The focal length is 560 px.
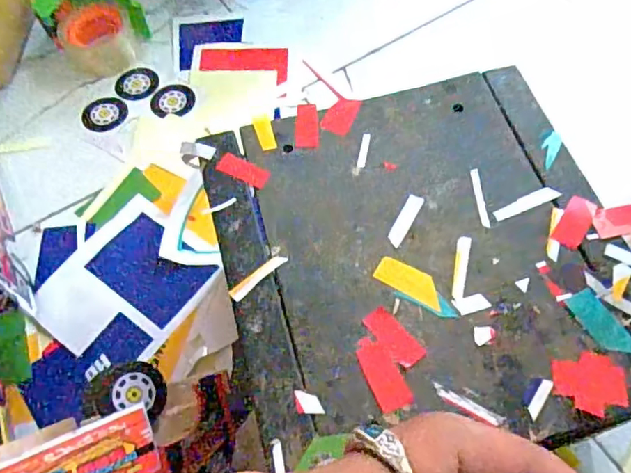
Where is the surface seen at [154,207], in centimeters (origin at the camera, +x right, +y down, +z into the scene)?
(-18.1, -3.2, 62.5)

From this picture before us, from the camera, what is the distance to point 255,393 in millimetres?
338

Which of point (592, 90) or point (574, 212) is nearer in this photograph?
point (574, 212)

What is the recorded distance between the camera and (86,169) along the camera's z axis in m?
0.654

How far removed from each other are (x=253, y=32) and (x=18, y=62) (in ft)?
0.999

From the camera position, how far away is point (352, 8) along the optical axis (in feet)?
2.526

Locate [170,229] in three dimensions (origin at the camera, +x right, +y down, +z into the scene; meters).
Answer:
(-0.157, -0.007, 0.603)

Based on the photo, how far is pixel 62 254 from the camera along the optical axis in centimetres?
60.4

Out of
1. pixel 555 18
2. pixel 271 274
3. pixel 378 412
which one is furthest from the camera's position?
pixel 555 18

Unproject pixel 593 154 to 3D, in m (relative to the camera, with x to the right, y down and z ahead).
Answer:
(0.323, -0.096, 0.646)

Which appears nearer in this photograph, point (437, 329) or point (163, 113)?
point (437, 329)

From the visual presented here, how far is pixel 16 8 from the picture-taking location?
68.3 centimetres

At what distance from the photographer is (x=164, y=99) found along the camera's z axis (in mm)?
703

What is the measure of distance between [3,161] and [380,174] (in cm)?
47.7

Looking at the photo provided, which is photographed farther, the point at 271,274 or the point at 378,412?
the point at 271,274

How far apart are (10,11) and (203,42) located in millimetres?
232

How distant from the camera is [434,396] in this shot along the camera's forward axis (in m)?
0.337

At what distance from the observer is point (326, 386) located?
342 mm

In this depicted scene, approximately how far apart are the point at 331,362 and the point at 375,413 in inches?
1.60

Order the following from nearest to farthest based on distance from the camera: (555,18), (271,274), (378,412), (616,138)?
(378,412) < (271,274) < (616,138) < (555,18)

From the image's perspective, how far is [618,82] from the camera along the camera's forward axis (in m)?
0.664

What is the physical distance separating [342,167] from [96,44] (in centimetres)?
47.5

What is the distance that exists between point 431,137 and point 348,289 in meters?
0.141
